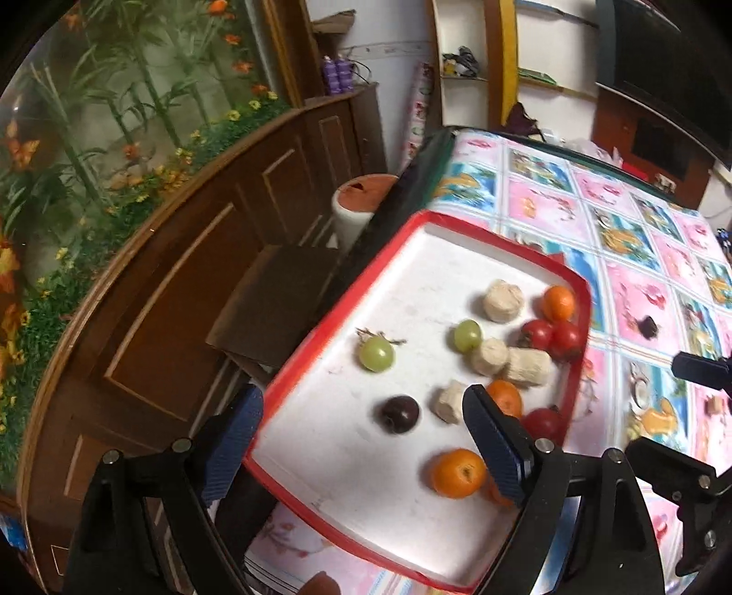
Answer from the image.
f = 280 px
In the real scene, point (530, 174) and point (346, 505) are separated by 529 mm, point to point.
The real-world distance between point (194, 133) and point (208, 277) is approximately 484 mm.
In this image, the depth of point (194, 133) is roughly 650 mm.
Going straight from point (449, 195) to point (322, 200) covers 1138 mm.
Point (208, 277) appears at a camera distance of 798 mm.
